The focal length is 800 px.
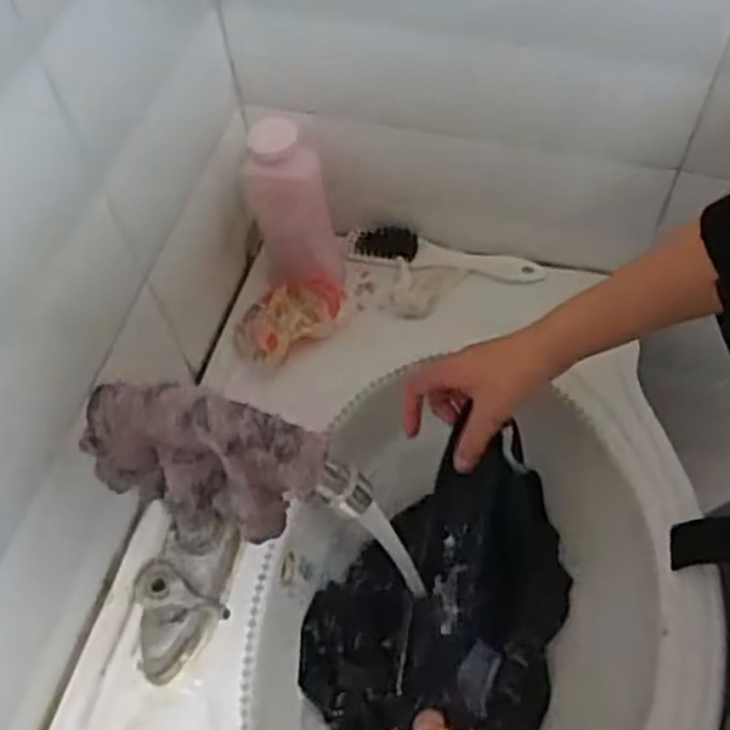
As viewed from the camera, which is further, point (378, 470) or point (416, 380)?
point (378, 470)

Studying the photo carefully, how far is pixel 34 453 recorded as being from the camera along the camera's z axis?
0.527 m

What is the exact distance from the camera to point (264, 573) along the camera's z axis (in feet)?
2.070

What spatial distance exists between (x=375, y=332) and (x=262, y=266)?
128 mm

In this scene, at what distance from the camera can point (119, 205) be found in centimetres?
54.2

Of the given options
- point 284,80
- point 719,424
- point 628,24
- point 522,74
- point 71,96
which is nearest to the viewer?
point 71,96

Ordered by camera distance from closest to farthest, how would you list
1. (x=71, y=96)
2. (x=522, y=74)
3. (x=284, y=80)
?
(x=71, y=96) → (x=522, y=74) → (x=284, y=80)

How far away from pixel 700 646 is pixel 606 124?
1.270 ft

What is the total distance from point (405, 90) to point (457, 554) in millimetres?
361

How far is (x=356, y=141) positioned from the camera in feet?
2.273

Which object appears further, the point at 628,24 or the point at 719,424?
the point at 719,424

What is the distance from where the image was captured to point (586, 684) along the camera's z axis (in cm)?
64.3

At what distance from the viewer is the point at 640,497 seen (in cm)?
64.8

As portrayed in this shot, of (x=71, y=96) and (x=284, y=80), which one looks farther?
(x=284, y=80)

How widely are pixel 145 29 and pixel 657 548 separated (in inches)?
20.73

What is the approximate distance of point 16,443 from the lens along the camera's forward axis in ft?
1.690

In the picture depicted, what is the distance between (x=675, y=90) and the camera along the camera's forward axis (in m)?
0.546

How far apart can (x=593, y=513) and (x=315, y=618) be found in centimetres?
24.8

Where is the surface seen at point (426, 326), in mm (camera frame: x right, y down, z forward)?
(59, -38, 747)

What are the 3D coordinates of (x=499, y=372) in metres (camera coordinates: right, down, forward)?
(0.095, 0.004, 0.558)

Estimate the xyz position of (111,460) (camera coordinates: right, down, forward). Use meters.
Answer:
(-0.142, 0.051, 0.486)

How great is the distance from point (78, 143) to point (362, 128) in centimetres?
27.3

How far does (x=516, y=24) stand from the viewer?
21.04 inches
